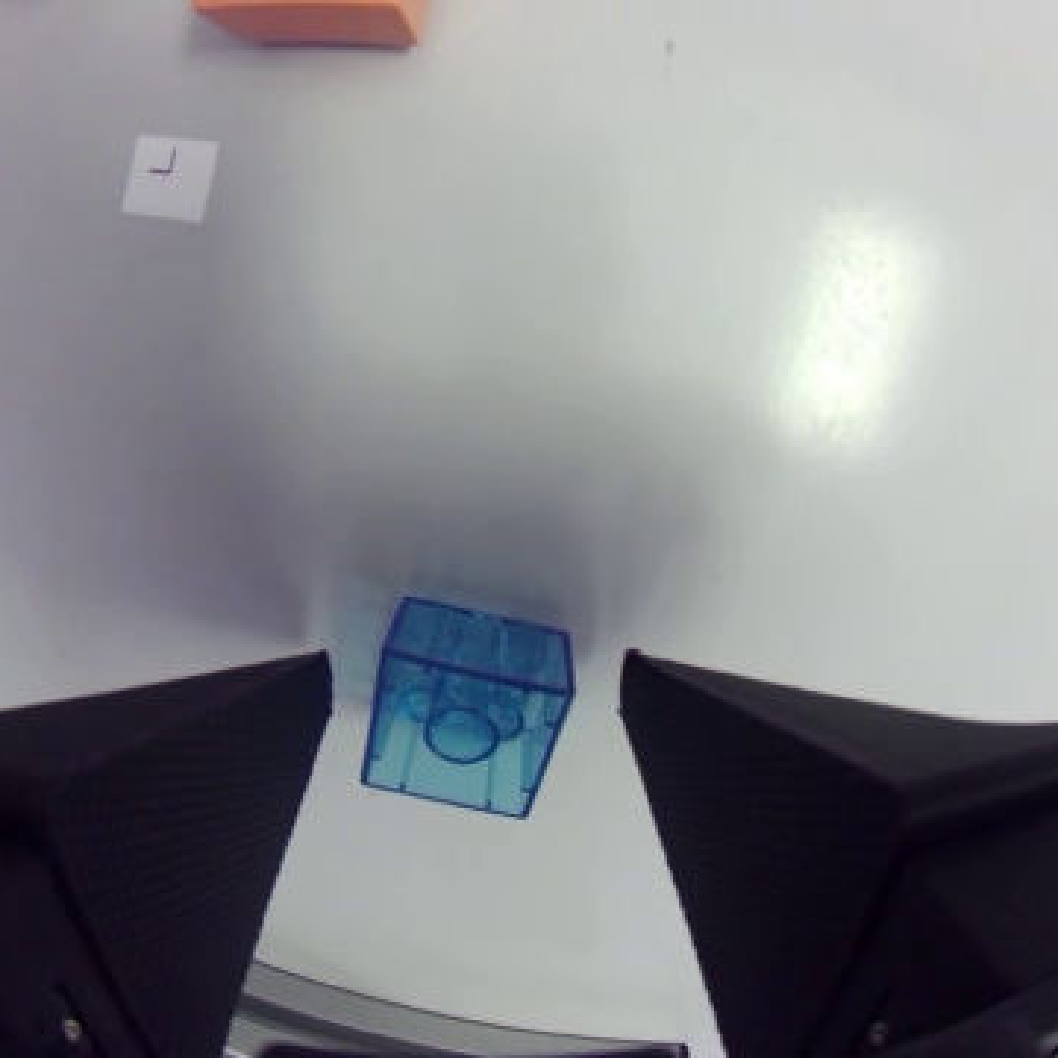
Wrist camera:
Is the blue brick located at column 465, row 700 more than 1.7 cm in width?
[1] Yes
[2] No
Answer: [1] Yes
